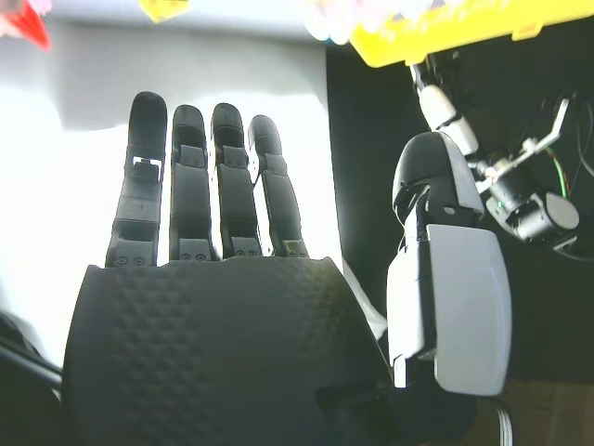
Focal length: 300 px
**Question:** Camera distance of the point at <16, 216>? No need to be exact.
**Answer:** Somewhere near 32 cm.

**Question:** Find the distance between the point at <96, 95> and the camera. No need to be exact.
**Answer:** 35 cm.

**Question:** Which is closer to where the photo was taken from, the point at <4, 156> or the point at <27, 357>?
**Answer:** The point at <4, 156> is closer to the camera.

**Question:** Along the viewing direction, how far away is the point at <42, 297>? No need to be exact.
**Answer:** 34 cm.

**Question:** What's the z-distance of the point at <466, 33> from the camera? No need to be exact.
**Answer:** Roughly 33 cm.

**Question:** quick q: the point at <56, 32> under 70 cm from the cam?
**Answer:** Yes

**Question:** I'm wondering how far the point at <27, 357> is from the point at <466, 33>. No need to be exact.
**Answer:** I get 66 cm.

